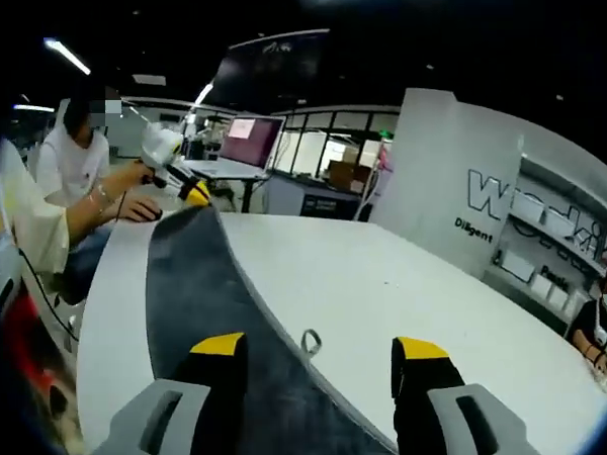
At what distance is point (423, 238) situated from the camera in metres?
2.328

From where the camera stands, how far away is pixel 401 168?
2.456 m

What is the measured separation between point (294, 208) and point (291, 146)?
10.265 feet

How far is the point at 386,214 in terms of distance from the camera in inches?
103.30

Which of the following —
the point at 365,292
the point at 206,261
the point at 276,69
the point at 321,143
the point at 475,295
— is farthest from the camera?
the point at 321,143

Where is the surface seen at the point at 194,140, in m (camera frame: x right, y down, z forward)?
(-2.080, -1.690, 3.473)

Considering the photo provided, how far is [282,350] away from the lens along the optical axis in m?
0.224

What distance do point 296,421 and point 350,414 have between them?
0.058 metres

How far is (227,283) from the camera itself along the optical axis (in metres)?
0.310

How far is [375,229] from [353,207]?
176.4 cm

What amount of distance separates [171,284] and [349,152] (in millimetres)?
3932

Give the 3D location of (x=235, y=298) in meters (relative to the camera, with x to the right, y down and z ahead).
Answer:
(-0.100, 0.102, 0.287)

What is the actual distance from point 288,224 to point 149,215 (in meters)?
0.453

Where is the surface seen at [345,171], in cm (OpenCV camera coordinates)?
(64.4, -87.8, 321.1)

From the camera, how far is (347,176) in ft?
10.371

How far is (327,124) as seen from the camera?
13.583ft

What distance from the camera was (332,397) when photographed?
170 mm

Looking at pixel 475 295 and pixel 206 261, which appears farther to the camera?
pixel 475 295

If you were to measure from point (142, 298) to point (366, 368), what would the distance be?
1.058ft

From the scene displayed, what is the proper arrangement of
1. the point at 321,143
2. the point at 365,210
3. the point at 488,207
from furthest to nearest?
the point at 321,143 → the point at 365,210 → the point at 488,207

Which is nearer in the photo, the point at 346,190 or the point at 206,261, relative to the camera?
the point at 206,261

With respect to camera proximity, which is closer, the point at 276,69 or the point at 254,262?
the point at 254,262

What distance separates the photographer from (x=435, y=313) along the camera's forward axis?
0.381 metres
